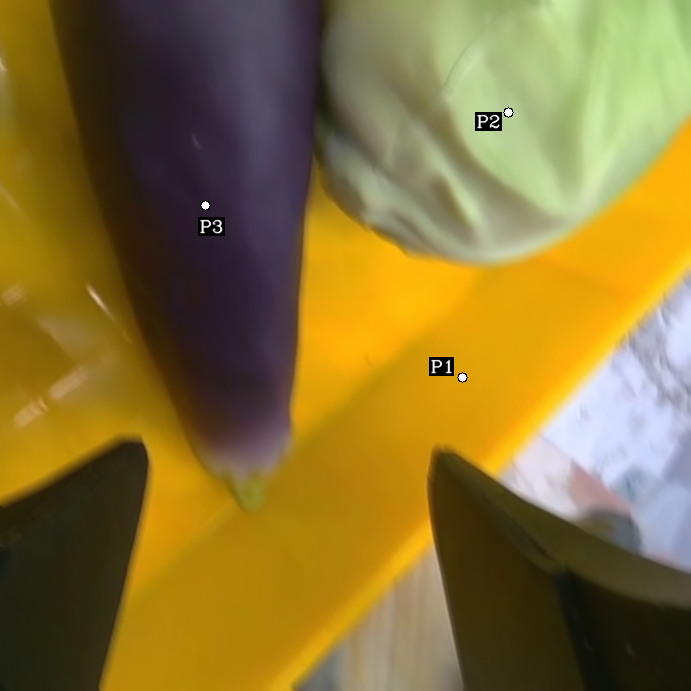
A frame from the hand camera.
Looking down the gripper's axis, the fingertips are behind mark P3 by 1 inch.
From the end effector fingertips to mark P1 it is 4 inches.
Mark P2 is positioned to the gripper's right.
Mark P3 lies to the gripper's left.
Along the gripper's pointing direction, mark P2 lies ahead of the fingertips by 1 inch.
